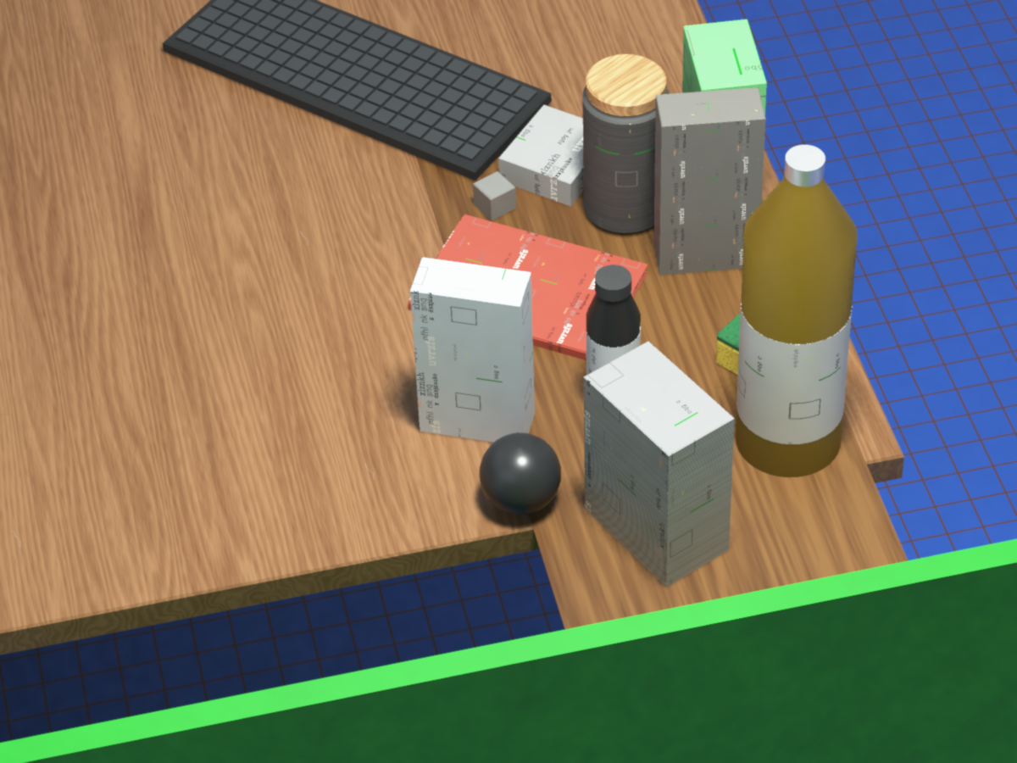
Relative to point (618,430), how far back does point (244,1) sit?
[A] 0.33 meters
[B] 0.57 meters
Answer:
[B] 0.57 meters
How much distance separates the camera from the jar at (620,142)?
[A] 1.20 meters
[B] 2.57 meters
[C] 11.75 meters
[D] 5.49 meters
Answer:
[B] 2.57 meters
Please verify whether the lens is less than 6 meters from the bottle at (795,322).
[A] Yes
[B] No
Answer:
[A] Yes
